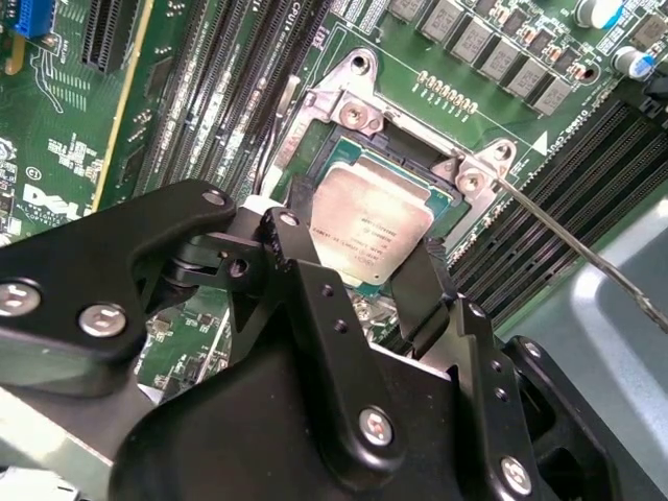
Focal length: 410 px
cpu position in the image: <371, 225>
